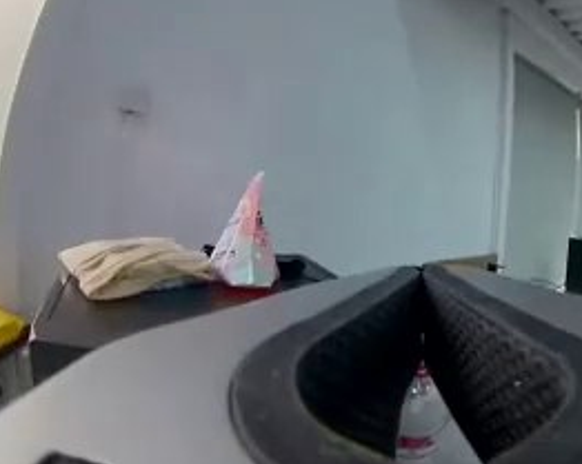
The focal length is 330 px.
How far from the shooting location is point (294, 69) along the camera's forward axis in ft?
3.953

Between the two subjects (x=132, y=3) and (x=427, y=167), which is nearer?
(x=132, y=3)

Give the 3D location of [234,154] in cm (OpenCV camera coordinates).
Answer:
(-20.4, -26.1, 120.8)

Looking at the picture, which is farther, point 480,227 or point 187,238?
point 480,227

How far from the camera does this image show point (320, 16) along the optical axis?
1.180 meters

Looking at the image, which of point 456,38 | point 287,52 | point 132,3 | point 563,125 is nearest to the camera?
point 132,3

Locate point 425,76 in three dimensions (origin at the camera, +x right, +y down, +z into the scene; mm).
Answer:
(637, -753, 1435)

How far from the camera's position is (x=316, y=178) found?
52.85 inches

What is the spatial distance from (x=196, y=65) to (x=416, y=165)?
3.484 ft

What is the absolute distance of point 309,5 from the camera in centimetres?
115.2

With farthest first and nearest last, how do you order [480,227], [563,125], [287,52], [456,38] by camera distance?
1. [563,125]
2. [480,227]
3. [456,38]
4. [287,52]

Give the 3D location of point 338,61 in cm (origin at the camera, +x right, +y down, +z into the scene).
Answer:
(16.4, -69.0, 125.6)

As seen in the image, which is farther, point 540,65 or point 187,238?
point 540,65

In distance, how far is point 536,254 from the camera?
235.5cm

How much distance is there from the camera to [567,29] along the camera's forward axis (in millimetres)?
1730

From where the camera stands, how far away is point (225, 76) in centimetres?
112.8

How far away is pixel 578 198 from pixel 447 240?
225.3 centimetres

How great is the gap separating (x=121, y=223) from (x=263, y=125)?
1.878 ft

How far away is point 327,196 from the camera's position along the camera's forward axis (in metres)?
1.378

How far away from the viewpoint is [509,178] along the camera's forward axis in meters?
2.014

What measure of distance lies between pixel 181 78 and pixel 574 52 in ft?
9.694

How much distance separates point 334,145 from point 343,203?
0.804 feet

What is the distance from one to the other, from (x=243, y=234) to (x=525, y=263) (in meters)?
2.446
